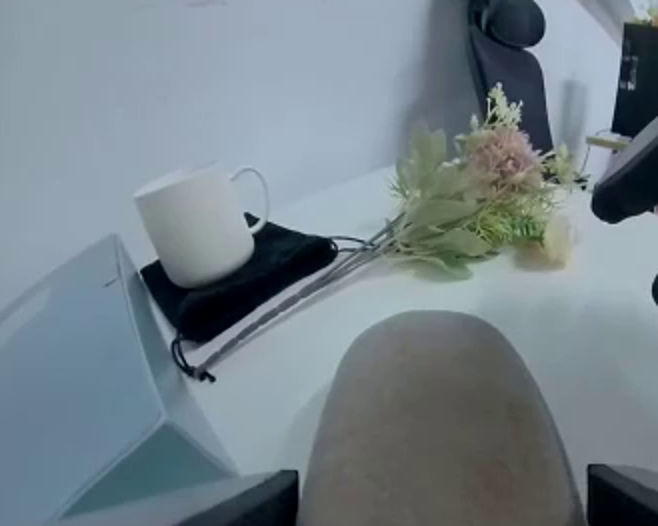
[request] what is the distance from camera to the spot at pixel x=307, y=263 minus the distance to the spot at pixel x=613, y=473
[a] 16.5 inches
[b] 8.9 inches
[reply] [b]
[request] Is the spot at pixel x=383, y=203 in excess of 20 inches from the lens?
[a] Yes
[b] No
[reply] [b]
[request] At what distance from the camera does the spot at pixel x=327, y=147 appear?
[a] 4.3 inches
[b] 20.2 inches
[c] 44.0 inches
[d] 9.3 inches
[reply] [b]
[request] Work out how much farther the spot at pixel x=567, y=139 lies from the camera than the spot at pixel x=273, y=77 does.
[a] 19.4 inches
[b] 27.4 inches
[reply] [b]
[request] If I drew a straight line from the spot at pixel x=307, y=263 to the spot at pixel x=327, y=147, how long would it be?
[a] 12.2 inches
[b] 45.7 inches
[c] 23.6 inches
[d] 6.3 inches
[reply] [a]
